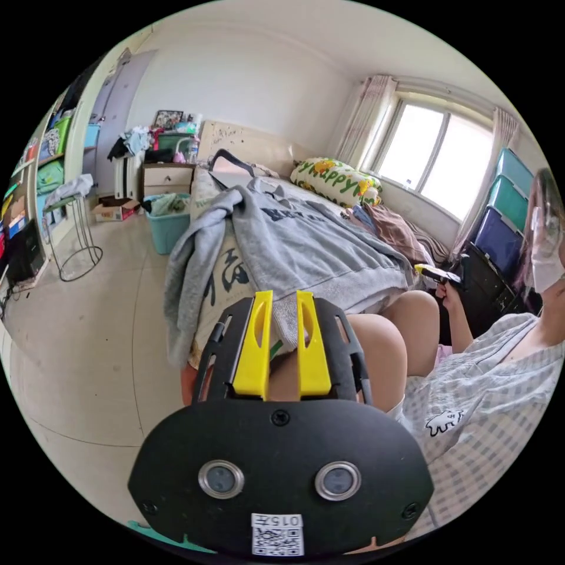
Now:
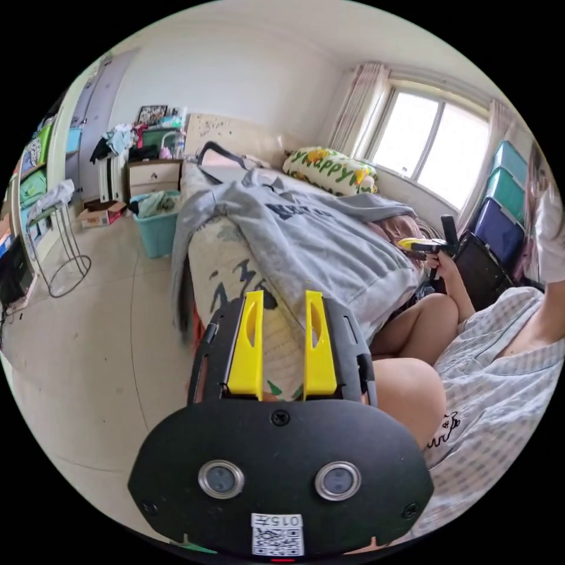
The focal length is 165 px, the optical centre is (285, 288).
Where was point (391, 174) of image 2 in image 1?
[395, 186]
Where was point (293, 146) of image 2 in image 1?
[303, 157]
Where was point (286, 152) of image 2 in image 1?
[295, 162]
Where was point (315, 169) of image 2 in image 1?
[321, 180]
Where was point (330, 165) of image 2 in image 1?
[335, 176]
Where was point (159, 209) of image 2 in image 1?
[170, 210]
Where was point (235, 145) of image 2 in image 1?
[246, 154]
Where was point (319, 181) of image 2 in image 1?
[324, 191]
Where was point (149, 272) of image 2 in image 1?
[157, 267]
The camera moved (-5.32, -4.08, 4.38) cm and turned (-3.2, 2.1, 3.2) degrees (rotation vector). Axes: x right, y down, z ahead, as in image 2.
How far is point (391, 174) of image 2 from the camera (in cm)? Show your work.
In image 1: (395, 186)
Lens distortion: too large to triangulate
Depth ~ 144.1 cm
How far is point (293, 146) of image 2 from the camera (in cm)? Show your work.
In image 1: (303, 157)
Lens distortion: too large to triangulate
Depth ~ 189.0 cm
